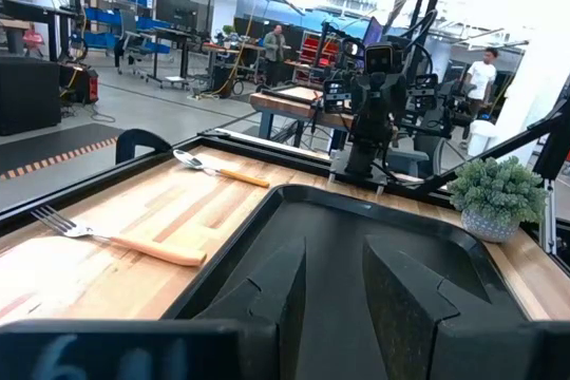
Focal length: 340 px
The fork: how do the jaws need to move on all three axes to get there?
You'd move 14.1 centimeters to the left, 14.0 centimeters down and 23.2 centimeters forward.
